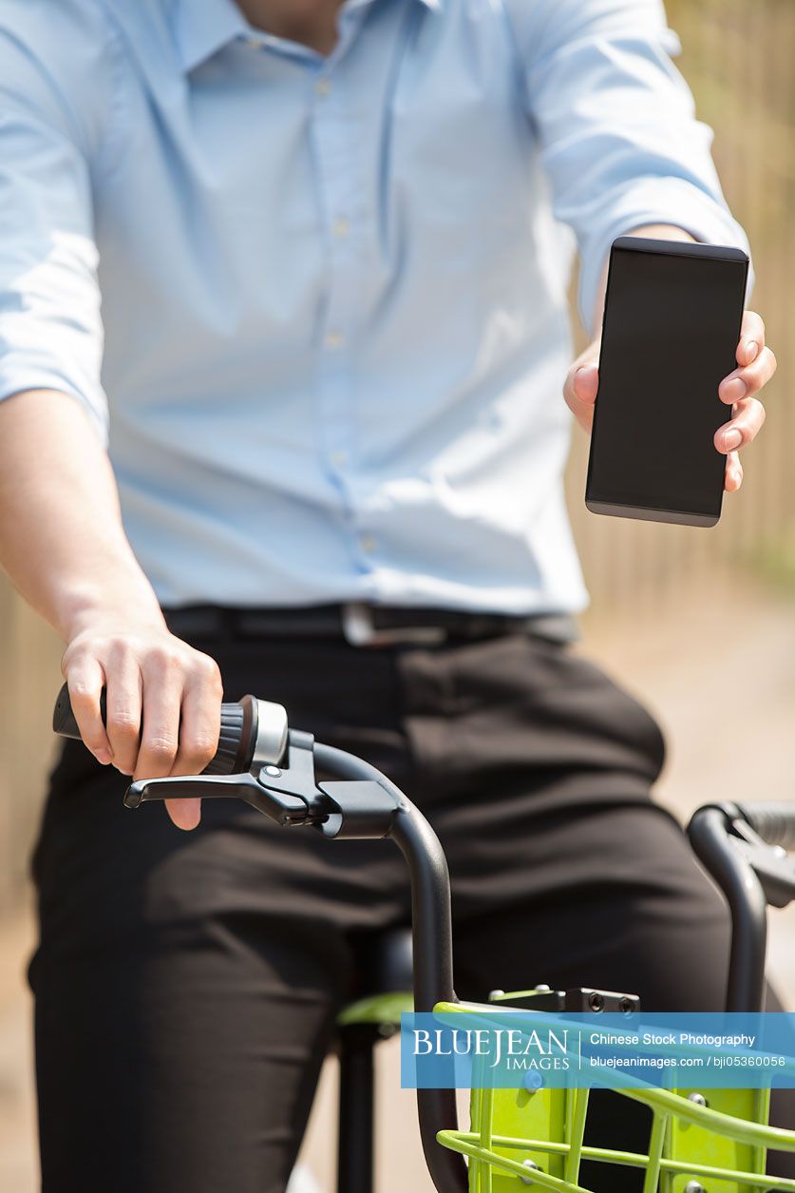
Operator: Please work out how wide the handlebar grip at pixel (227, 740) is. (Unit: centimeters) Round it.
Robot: 4 centimeters
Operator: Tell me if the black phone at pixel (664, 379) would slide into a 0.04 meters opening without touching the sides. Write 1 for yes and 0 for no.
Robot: 0
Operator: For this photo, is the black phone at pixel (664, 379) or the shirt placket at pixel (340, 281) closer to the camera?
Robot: the black phone
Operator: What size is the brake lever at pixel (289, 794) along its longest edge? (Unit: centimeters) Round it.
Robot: 15 centimeters
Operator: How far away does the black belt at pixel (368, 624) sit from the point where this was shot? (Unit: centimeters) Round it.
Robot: 164 centimeters
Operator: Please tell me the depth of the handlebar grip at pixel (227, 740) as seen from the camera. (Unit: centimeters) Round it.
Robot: 127 centimeters
